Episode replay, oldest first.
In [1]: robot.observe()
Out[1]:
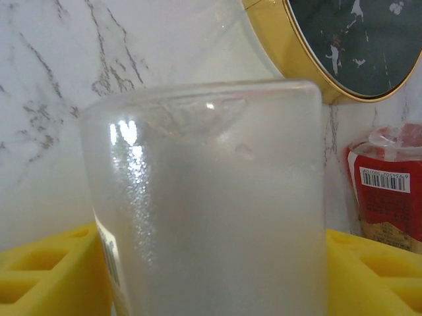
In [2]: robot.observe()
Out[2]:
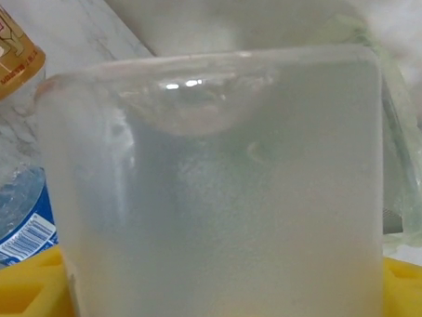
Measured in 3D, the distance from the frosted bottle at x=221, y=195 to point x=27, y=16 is 0.359 m.
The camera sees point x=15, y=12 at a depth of 0.334 m.
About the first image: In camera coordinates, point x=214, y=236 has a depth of 0.062 m.
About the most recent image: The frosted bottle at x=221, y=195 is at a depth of 0.063 m.
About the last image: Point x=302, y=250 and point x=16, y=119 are 0.299 m apart.
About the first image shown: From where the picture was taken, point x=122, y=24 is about 0.088 m away.
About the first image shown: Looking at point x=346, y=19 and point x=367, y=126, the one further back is point x=367, y=126.
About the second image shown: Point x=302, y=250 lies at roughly 0.065 m from the camera.
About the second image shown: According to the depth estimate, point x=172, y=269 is 0.063 m from the camera.
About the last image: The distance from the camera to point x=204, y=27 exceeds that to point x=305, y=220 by 0.460 m.
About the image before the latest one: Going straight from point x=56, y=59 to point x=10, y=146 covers 0.030 m.
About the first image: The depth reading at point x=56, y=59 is 0.079 m.
